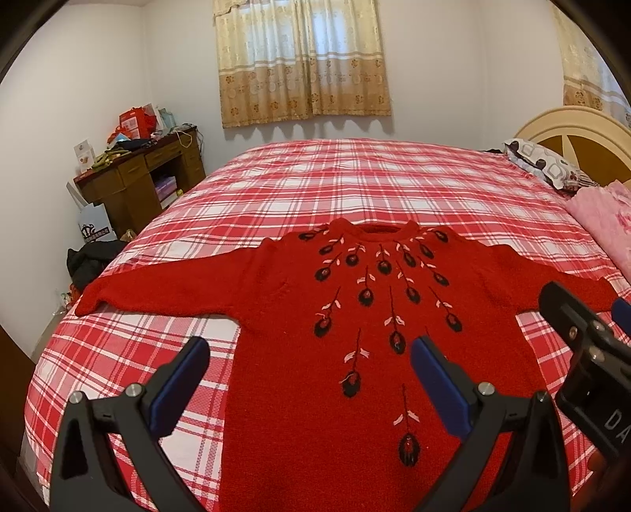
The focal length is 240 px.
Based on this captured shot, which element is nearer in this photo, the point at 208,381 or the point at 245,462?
the point at 245,462

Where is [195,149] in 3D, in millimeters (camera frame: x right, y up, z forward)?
(-1068, 1120, 1912)

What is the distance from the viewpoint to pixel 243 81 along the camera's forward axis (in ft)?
5.12

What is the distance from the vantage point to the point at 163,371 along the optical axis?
7.1cm

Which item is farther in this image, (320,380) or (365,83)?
(365,83)

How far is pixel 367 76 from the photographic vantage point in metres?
1.45

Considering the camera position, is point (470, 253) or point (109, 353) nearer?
point (109, 353)

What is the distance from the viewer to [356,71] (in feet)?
4.70

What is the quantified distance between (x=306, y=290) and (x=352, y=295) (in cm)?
6.2

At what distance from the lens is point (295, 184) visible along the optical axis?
0.64m

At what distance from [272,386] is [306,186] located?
20.60 inches

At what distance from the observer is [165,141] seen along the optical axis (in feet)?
4.88

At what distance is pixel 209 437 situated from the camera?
0.18 m

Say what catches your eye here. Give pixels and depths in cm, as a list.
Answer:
- bed (355,189): 57.1 cm

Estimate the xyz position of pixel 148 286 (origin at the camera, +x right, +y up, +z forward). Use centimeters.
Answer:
(-26.6, -3.2, 34.0)

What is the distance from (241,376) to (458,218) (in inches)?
19.57

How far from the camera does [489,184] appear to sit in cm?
60.0

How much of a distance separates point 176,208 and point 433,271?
0.65 meters
